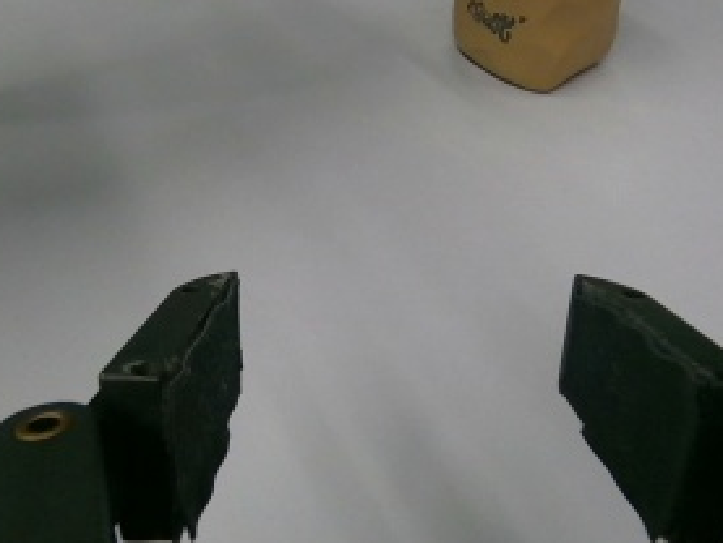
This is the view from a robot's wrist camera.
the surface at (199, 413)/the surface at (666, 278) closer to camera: The surface at (199, 413).
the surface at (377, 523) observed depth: 0.18 m.
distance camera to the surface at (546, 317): 0.21 m.
